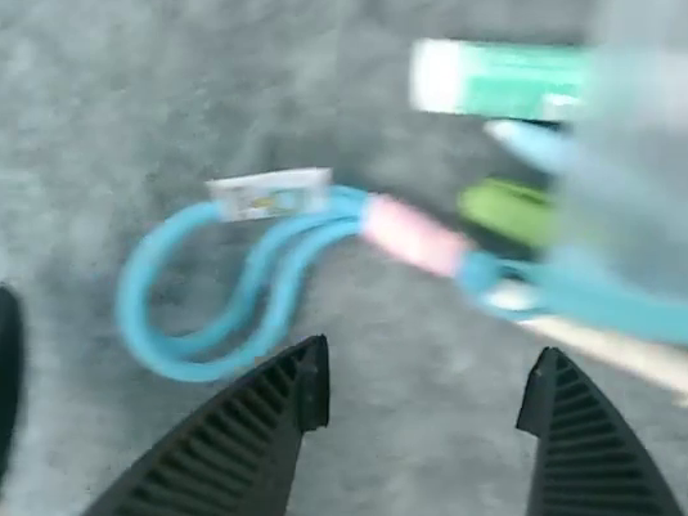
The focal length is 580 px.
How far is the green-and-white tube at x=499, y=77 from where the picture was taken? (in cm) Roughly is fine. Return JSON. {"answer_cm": 17}
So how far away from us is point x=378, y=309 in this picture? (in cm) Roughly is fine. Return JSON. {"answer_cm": 19}
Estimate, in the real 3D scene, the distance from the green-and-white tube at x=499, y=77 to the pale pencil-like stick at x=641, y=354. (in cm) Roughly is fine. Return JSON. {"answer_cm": 9}
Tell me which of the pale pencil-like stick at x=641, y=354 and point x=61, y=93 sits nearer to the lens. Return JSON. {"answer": "pale pencil-like stick at x=641, y=354"}
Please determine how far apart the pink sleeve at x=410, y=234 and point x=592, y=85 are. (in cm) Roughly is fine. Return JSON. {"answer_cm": 7}
